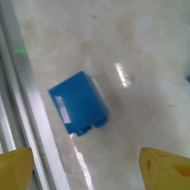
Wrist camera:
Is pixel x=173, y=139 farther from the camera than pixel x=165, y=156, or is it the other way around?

pixel x=173, y=139

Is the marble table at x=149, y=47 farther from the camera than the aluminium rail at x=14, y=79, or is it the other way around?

aluminium rail

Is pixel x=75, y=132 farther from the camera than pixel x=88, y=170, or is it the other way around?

pixel x=88, y=170

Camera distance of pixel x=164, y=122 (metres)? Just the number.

0.133

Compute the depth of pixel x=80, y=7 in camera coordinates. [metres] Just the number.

0.149

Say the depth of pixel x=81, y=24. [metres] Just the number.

0.149

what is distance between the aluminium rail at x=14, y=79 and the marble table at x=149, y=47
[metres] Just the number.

0.140

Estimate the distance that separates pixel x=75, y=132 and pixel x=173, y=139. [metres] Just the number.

0.082

